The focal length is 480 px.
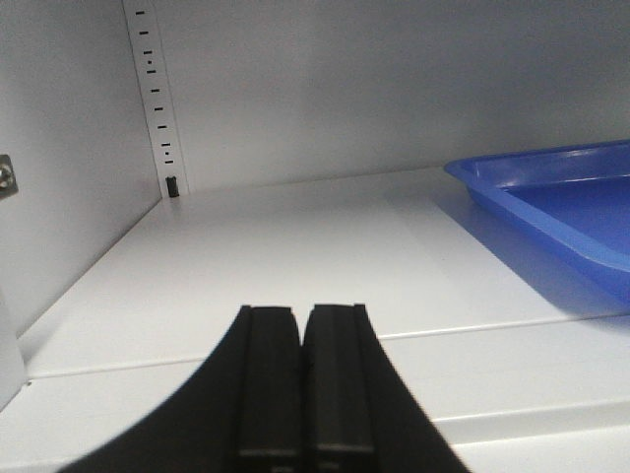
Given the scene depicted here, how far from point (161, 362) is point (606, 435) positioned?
177 mm

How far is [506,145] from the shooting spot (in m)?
0.559

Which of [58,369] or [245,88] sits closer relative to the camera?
[58,369]

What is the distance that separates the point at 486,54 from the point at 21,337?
50.1 centimetres

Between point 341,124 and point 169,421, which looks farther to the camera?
point 341,124

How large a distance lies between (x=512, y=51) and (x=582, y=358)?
0.424 m

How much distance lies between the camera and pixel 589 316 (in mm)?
222

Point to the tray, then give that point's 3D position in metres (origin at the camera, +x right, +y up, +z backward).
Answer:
(551, 192), at (0.202, 0.018, -0.401)

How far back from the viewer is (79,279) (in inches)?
13.16

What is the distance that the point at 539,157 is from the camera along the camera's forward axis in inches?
16.50

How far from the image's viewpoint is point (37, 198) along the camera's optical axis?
0.968 feet

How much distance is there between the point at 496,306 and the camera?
0.241 meters

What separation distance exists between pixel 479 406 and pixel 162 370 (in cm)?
13.3

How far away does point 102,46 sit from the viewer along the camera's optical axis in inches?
16.98

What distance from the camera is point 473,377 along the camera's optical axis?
191 millimetres

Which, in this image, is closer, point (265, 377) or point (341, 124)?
point (265, 377)

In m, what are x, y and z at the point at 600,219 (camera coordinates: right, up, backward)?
(0.200, -0.003, -0.331)

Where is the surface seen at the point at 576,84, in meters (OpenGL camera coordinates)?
(0.301, 0.144, -0.543)
